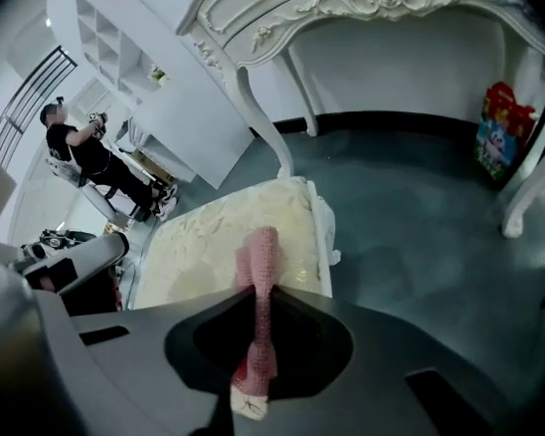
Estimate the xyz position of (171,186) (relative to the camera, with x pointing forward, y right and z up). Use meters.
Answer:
(1.776, -1.367, 0.421)

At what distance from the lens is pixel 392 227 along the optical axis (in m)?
0.439

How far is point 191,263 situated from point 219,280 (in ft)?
0.183

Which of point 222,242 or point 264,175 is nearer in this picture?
point 222,242

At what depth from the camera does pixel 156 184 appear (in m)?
1.875

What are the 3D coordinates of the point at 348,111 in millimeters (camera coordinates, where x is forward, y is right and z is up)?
(653, 411, 560)

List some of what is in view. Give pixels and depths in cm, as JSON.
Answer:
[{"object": "cream cushioned seat", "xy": [199, 252], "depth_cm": 16.8}]

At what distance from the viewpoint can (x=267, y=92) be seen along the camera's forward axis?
2.500 feet

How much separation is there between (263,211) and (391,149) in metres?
0.752

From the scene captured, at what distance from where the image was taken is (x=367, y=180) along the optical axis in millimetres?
558

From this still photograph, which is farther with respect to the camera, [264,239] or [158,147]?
[158,147]

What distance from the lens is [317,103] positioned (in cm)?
69.4

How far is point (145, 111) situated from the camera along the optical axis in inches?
22.70

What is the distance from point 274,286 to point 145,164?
7.425ft

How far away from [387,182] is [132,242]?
9.729ft

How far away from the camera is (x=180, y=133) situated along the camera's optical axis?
2.544 ft

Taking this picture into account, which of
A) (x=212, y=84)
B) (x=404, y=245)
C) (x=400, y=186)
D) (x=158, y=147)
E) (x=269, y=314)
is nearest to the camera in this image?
(x=269, y=314)

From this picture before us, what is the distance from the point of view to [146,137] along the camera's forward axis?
28.06 inches
